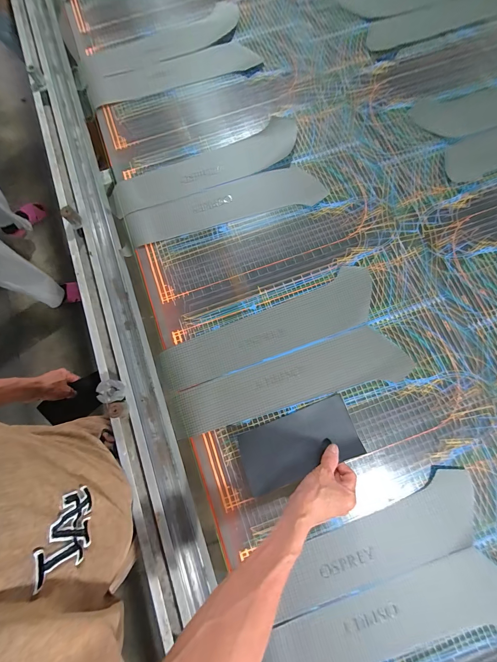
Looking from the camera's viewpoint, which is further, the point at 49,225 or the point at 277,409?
the point at 49,225

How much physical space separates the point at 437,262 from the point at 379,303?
14.2cm

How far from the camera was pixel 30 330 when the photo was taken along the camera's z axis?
1.239 meters

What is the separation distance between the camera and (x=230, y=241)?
1.798 ft

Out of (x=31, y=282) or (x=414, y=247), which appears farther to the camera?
(x=31, y=282)

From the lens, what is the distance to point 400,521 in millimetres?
421

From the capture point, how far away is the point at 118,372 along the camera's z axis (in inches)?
19.01

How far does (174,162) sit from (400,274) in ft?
1.728

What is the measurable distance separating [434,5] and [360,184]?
52.5 centimetres

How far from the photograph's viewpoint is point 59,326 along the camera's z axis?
1.237m

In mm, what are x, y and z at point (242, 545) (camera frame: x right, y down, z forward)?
(-10, 344, 419)

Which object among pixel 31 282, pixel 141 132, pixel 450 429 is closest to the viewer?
pixel 450 429

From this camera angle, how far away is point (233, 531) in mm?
425

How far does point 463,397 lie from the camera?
46.5cm

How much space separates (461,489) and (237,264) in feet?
1.801

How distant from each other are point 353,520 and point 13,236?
1771 millimetres

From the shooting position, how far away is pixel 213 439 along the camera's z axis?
1.509 ft

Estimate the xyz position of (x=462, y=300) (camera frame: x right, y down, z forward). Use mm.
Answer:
(401, -55, 501)

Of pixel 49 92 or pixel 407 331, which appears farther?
pixel 49 92

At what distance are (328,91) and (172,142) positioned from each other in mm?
361

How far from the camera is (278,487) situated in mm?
436

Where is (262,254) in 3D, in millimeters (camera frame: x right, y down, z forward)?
(27, -150, 537)

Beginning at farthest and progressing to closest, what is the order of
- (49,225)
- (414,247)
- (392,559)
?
(49,225), (414,247), (392,559)
